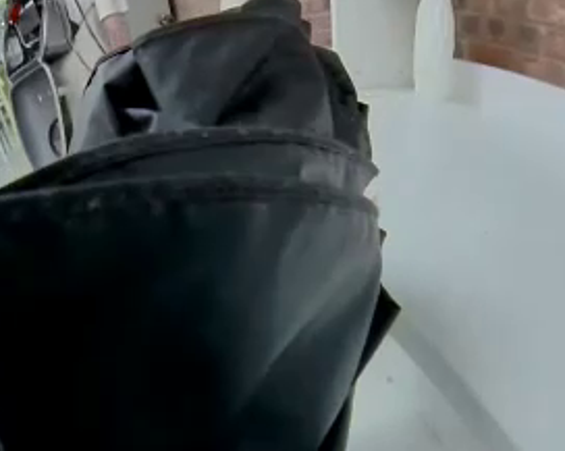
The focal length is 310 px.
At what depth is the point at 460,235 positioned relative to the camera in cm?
22.3

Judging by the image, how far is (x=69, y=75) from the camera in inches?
40.75

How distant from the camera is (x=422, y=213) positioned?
0.815 ft

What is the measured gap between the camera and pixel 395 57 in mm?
711

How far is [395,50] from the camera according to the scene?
0.704 meters

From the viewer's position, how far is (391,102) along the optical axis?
584 millimetres

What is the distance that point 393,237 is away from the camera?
0.221m

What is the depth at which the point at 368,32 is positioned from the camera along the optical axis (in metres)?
0.650

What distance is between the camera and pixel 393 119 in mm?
481
